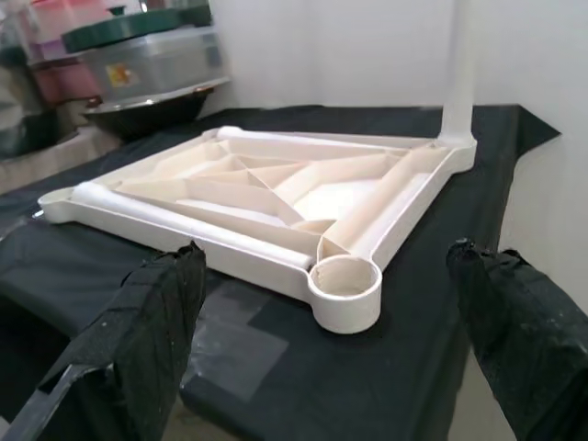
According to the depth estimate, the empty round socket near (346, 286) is 29.1 centimetres from the camera.
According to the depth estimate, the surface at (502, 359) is 7.9 centimetres from the camera.
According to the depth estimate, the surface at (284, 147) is 64.0 centimetres from the camera.
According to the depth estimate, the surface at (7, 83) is 99.4 centimetres from the camera.
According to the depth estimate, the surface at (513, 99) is 79.8 centimetres from the camera.
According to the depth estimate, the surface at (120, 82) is 103.0 centimetres from the camera.
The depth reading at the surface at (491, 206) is 44.7 centimetres.
